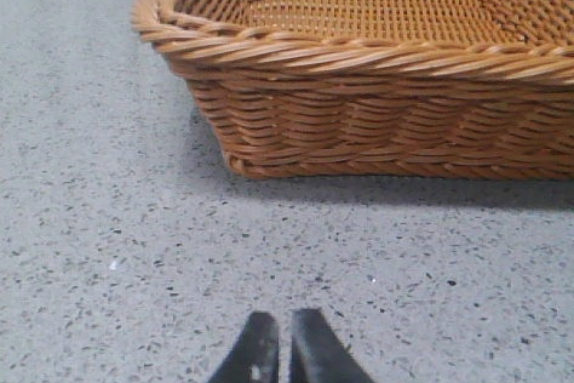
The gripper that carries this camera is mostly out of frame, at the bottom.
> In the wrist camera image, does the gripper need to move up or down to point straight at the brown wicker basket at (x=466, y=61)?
up
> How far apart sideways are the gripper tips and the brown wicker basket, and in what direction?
5.8 cm to the right
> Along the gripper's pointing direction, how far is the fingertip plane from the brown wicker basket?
about 8.9 cm
